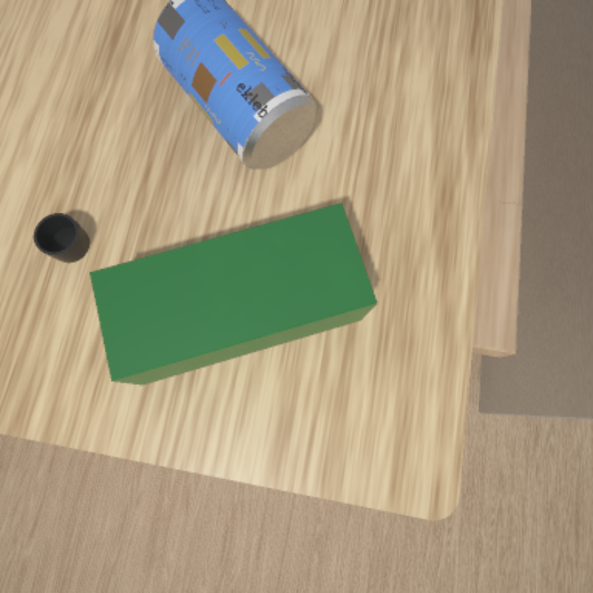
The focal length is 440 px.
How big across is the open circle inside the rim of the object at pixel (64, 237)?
27 mm
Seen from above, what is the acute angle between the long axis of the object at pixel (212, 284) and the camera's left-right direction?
17°
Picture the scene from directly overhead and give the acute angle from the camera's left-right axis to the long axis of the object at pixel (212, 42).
52°
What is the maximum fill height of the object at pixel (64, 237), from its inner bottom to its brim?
19 mm
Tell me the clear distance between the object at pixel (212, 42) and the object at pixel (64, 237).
121 mm
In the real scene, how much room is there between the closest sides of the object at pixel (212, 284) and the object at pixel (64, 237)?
42 mm
